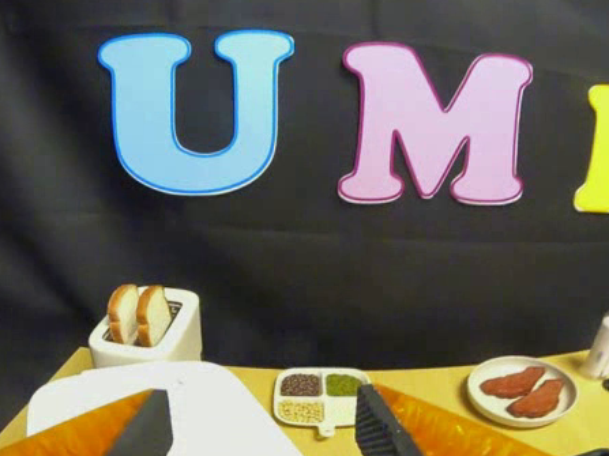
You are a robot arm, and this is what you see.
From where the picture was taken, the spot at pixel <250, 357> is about 78.9 cm away.
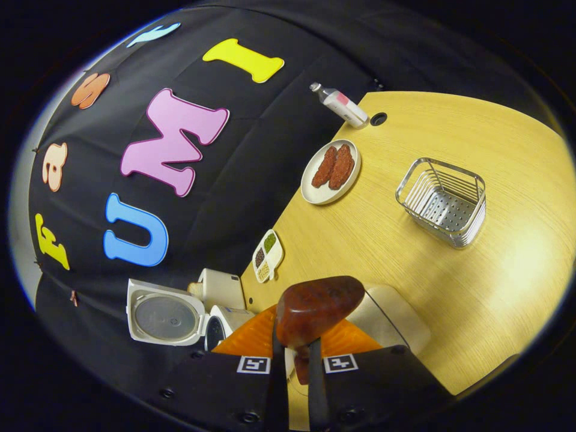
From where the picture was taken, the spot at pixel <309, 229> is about 48.6 cm away.
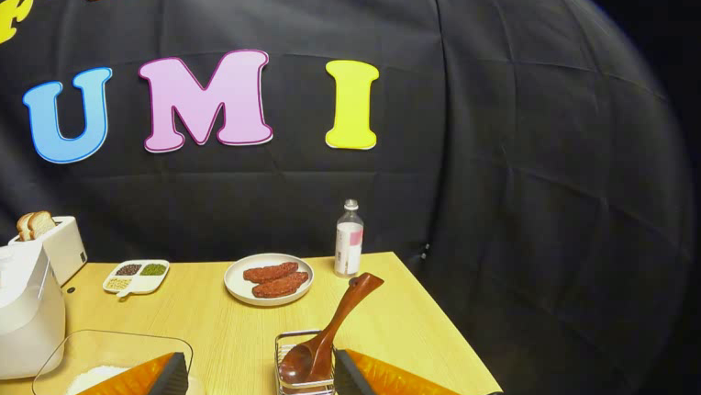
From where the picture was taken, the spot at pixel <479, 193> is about 89.1 cm away.
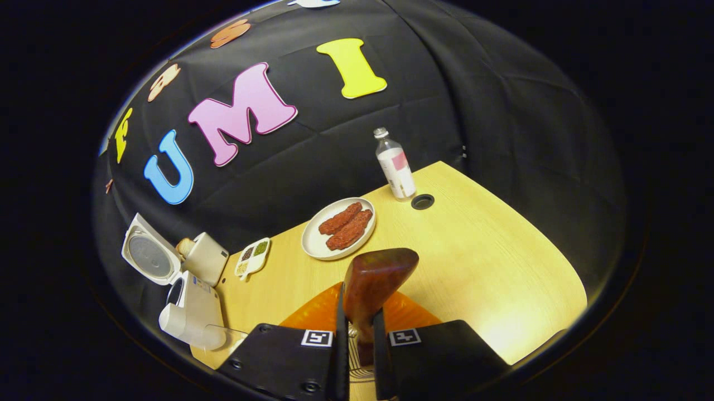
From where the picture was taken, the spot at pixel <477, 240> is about 23.7 cm away.
